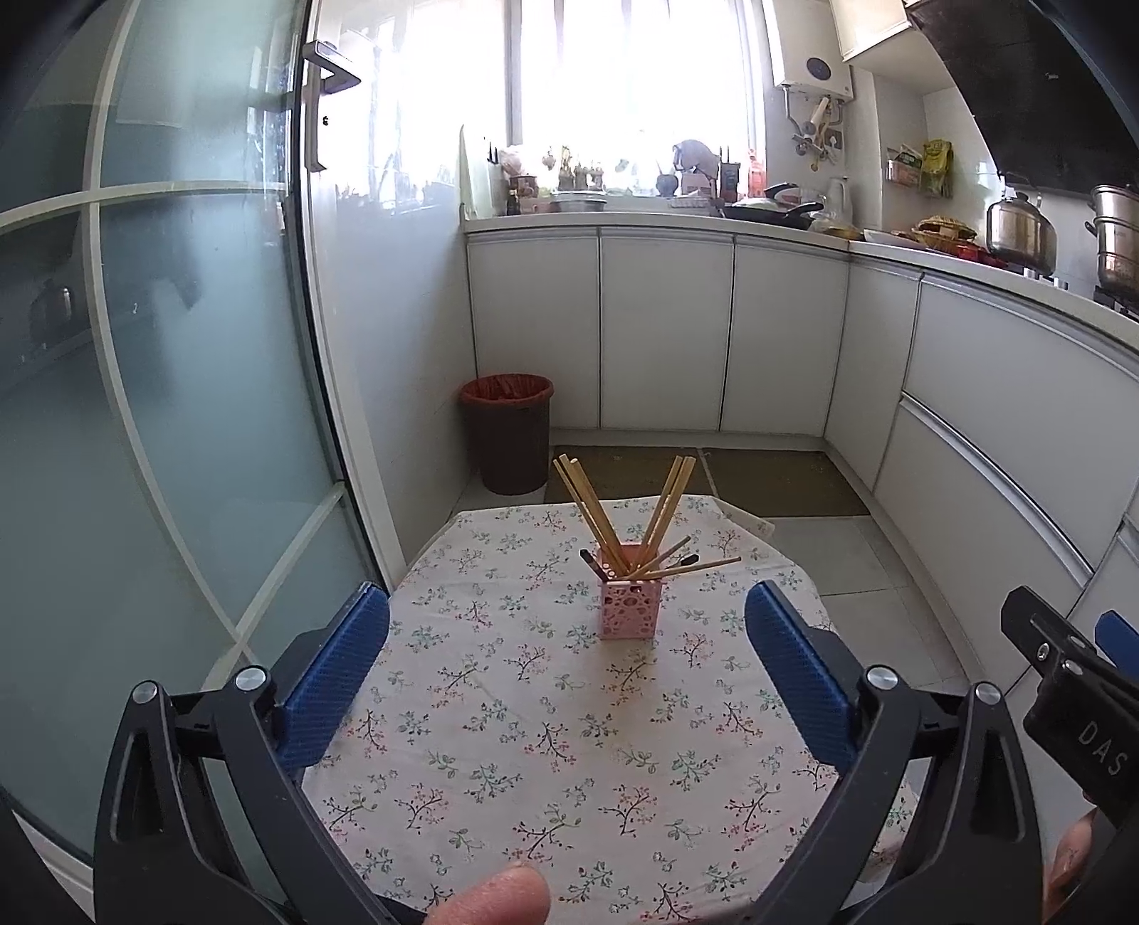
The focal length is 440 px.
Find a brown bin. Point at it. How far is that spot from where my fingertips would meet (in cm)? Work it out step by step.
Where the fingertips would meet: pixel (568, 580), depth ≈ 13.1 cm
Brown bin: pixel (507, 434), depth ≈ 118.5 cm
Ahead = object depth - fingertip depth = 118.5 - 13.1 = 105.4 cm
Right of the fingertips ≈ -16.8 cm
Down from the fingertips ≈ -12.0 cm
Straight-line distance = √(ahead² + right² + down²) = √(105.4² + (-16.8)² + (-12.0)²) = 107.4 cm
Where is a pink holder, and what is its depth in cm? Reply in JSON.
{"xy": [627, 610], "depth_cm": 49.4}
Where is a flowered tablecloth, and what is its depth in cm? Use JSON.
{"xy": [497, 711], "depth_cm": 42.8}
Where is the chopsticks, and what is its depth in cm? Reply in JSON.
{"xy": [669, 505], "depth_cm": 51.1}
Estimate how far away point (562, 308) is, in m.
1.27
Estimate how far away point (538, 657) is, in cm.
49.8
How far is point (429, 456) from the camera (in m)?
1.05
